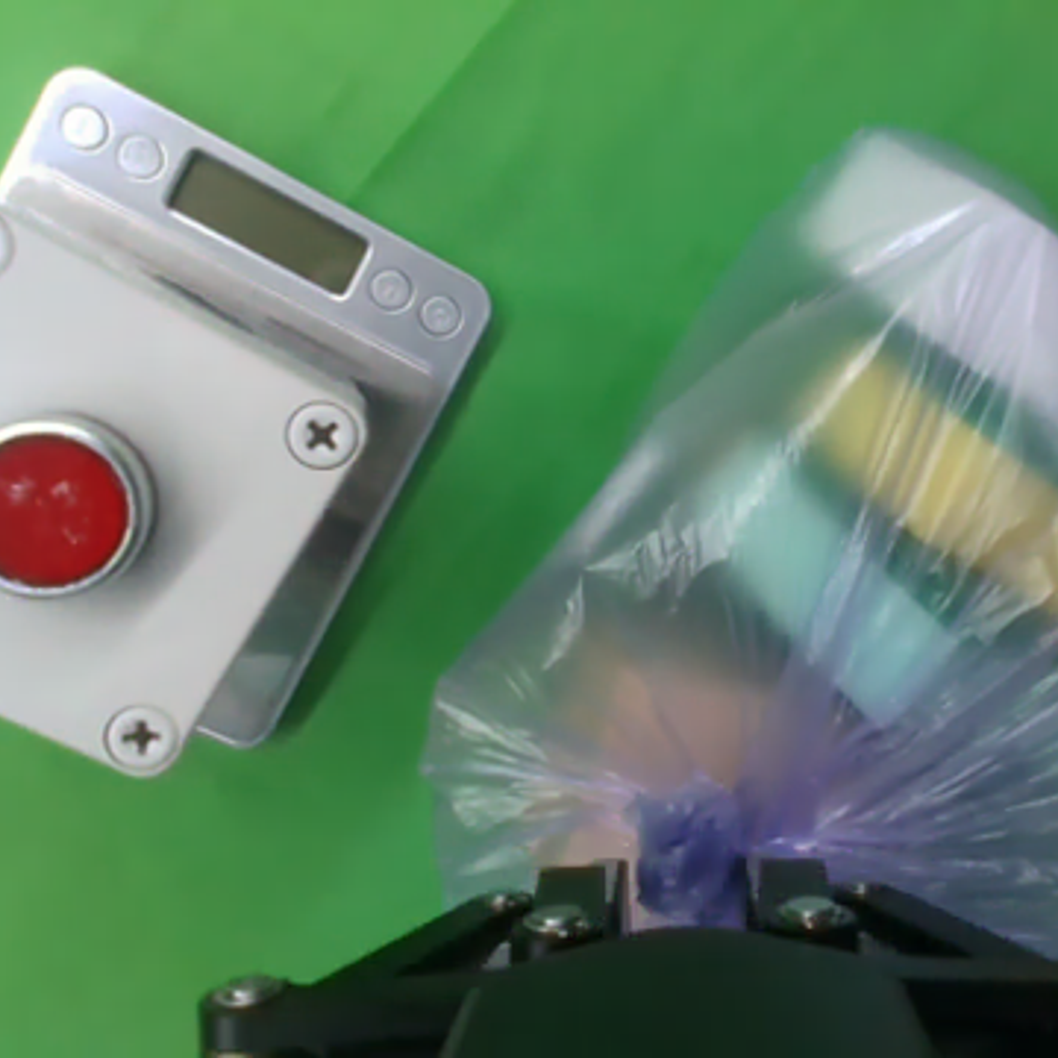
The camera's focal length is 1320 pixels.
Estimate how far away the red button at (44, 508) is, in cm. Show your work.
True size ≈ 2.4 cm
Opposite edges: (44, 433), (44, 589)
Apparent size = 589 - 433 = 156 px
Distance = focal length · true size / apparent size = 1320 · 2.4 / 156 = 20.3 cm
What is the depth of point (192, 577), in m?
0.225
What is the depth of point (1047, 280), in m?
0.250
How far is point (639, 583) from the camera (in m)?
0.255
